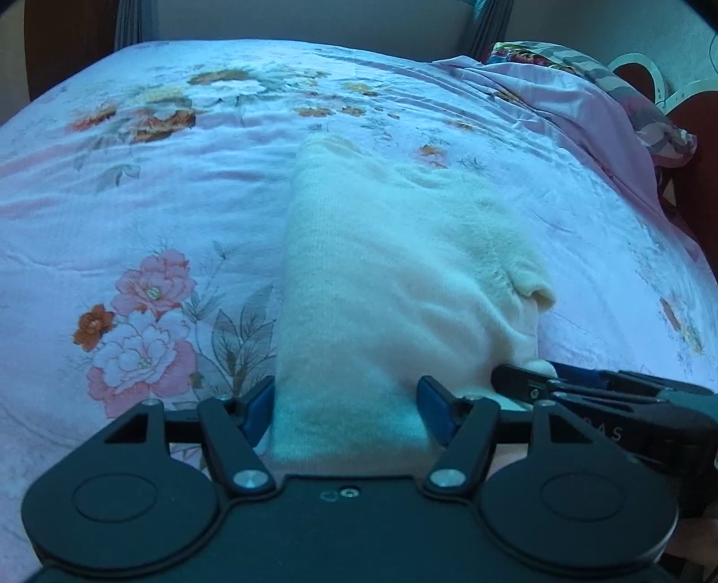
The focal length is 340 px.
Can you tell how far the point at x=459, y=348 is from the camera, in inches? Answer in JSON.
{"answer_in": 7}
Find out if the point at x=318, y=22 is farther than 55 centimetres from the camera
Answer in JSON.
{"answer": true}
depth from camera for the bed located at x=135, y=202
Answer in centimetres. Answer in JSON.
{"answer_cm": 24}
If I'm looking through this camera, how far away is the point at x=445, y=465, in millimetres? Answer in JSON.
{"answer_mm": 65}
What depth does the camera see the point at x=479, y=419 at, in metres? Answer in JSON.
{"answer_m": 0.09}
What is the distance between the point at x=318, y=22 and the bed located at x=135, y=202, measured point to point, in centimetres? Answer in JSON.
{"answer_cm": 173}
